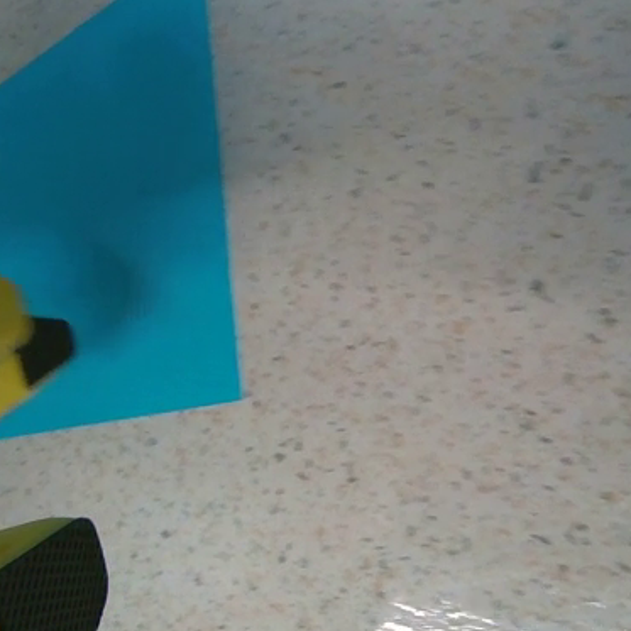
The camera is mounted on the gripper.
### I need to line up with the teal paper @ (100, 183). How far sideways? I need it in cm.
left 14.3 cm

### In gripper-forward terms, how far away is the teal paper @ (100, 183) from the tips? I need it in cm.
22.4 cm

